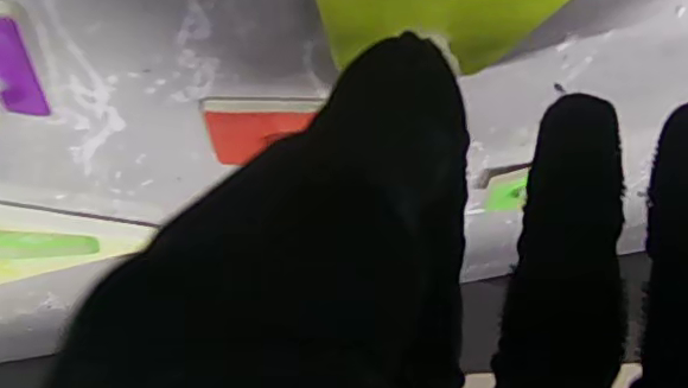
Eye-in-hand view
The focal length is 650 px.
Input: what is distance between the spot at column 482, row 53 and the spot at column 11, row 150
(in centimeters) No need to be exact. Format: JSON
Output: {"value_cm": 13}
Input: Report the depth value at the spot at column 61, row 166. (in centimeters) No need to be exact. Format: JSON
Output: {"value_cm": 21}
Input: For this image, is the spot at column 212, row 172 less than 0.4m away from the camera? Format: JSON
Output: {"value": true}
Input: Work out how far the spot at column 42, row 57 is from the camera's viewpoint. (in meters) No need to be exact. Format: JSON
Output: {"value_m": 0.14}
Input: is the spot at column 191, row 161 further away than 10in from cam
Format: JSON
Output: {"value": false}
